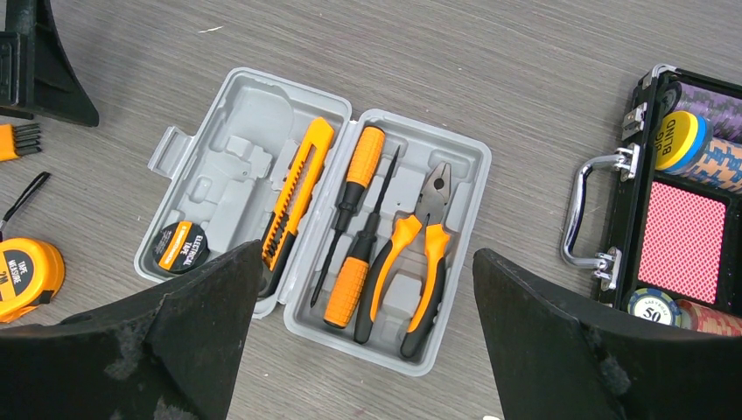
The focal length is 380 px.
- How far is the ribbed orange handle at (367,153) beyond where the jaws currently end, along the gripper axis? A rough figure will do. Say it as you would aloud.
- Sixteen centimetres.
